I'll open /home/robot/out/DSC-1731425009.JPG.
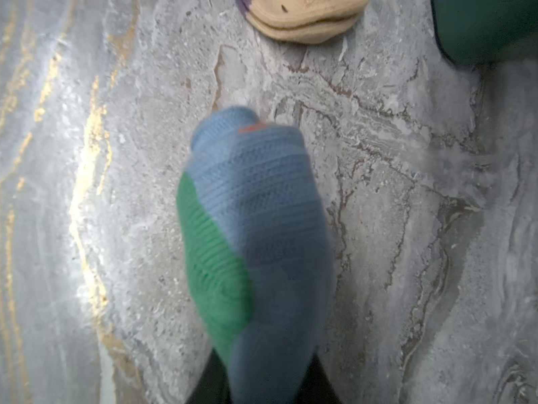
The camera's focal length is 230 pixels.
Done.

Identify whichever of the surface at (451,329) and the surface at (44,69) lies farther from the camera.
The surface at (451,329)
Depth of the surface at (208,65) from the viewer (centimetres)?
~11.7cm
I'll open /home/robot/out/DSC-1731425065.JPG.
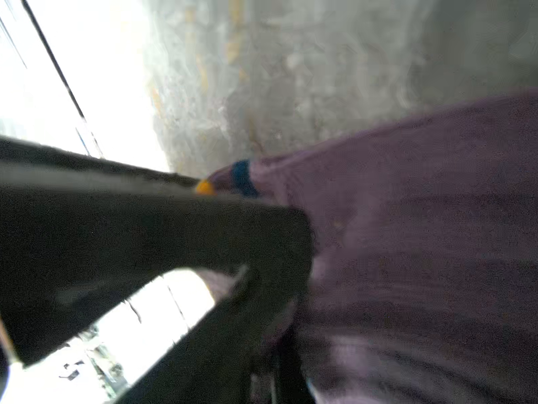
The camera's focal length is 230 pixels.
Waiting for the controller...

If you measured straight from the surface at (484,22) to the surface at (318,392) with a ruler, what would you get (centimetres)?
~10.5cm
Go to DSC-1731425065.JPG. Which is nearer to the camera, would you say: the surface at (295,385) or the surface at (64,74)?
The surface at (295,385)
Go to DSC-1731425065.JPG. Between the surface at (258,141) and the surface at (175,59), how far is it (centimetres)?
~3.9cm
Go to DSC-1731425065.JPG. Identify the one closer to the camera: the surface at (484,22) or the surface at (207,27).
The surface at (484,22)
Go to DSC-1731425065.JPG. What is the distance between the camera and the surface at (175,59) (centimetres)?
~7.3cm
